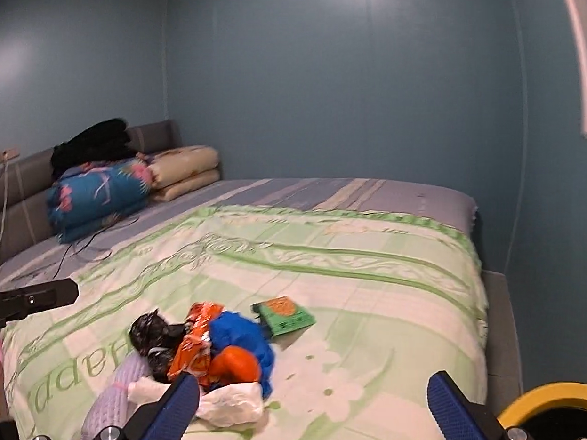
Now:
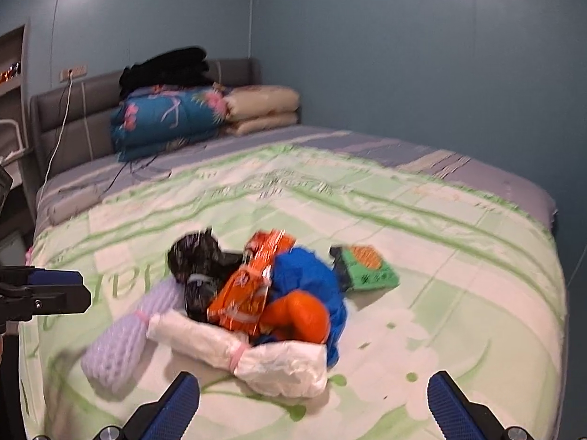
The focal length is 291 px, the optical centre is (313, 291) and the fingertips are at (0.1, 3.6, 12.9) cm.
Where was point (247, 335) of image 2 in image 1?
[201, 386]
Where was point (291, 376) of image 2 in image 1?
[234, 407]
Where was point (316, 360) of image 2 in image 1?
[250, 393]
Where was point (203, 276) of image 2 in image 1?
[159, 348]
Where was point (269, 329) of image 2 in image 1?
[217, 379]
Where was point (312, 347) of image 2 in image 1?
[246, 385]
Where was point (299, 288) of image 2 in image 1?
[230, 344]
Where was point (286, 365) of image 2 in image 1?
[229, 400]
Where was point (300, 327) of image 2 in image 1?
[236, 372]
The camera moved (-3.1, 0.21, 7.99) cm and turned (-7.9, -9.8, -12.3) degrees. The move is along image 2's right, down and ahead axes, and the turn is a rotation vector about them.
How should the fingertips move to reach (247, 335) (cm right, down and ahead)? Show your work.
In image 1: (201, 386)
Lens distortion: too large to triangulate
Estimated depth ≈ 23.5 cm
Right of the camera ≈ -5.5 cm
Down from the camera ≈ 3.6 cm
Offset = (right, down, depth) - fingertips = (-5.5, 3.6, 23.5) - (0.1, 3.6, 12.9) = (-5.6, 0.0, 10.6) cm
Would closing now pinch that exact spot? no
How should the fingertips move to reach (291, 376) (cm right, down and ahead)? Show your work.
In image 1: (234, 407)
Lens distortion: too large to triangulate
Estimated depth ≈ 19.1 cm
Right of the camera = (x - centre x) · depth / focal length = (291 - 313) · 19.1 / 291 = -1.4 cm
Down from the camera = (y - centre y) · depth / focal length = (376 - 291) · 19.1 / 291 = 5.6 cm
Offset = (right, down, depth) - fingertips = (-1.4, 5.6, 19.1) - (0.1, 3.6, 12.9) = (-1.5, 2.0, 6.2) cm
Would closing now pinch that exact spot? no
